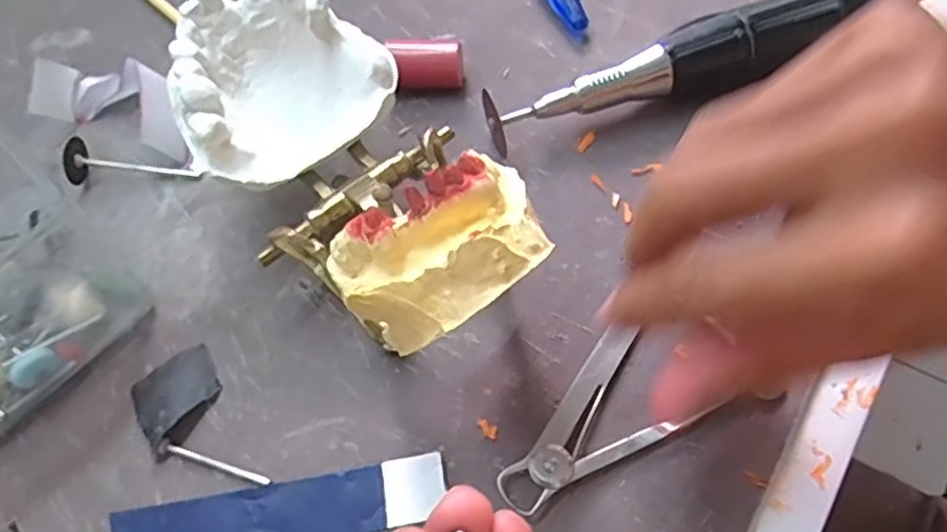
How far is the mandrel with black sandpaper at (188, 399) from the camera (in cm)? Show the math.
Edge pixels: (197, 344), (265, 485)
Physical size: about 5.1 cm
Size in pixels = sqrt((265 - 197)^2 + (485 - 344)^2) = 157 px
Focal length: about 690 px
Distance = focal length * physical size / size in pixels = 690 * 5.1 / 157 = 22.4 cm
